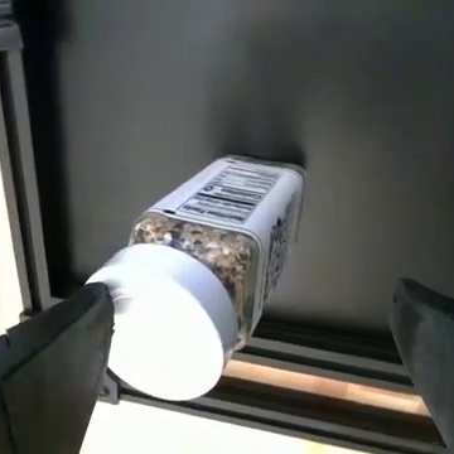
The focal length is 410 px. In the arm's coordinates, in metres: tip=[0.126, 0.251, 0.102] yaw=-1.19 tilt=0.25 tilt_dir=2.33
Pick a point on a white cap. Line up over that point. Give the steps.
White cap: at (138, 331)
Spot straight below the gripper: (262, 263)
Gap right in the picture ~ -0.031 m
Gap up in the picture ~ -0.009 m
Picture right, in the arm's axes = (cos(yaw), sin(yaw)) = (cos(-1.19), sin(-1.19)) = (0.372, -0.928)
Picture up, in the arm's axes = (-sin(yaw), cos(yaw)) = (0.928, 0.372)
Move = gap right * picture right + gap up * picture up = -0.031 * (0.372, -0.928) + (-0.009) * (0.928, 0.372) = (-0.020, 0.025) m
New position = tip + move = (0.126, 0.251) + (-0.020, 0.025) = (0.106, 0.276) m
Distance to move = sqrt((-0.020)**2 + 0.025**2) = 0.032 m
Already lined up (within 0.02 m)? 0.032 >= 0.02, so no
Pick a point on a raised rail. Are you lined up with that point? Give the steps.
Raised rail: at (337, 366)
Spot straight below the gripper: (262, 263)
Gap right in the picture ~ 0.039 m
Gap up in the picture ~ -0.113 m
Picture right, in the arm's axes = (cos(yaw), sin(yaw)) = (cos(-1.19), sin(-1.19)) = (0.372, -0.928)
Picture up, in the arm's axes = (-sin(yaw), cos(yaw)) = (0.928, 0.372)
Move = gap right * picture right + gap up * picture up = 0.039 * (0.372, -0.928) + (-0.113) * (0.928, 0.372) = (-0.090, -0.078) m
New position = tip + move = (0.126, 0.251) + (-0.090, -0.078) = (0.036, 0.173) m
Distance to move = sqrt((-0.090)**2 + (-0.078)**2) = 0.119 m
Lined up (within 0.02 m)? 0.119 >= 0.02, so no
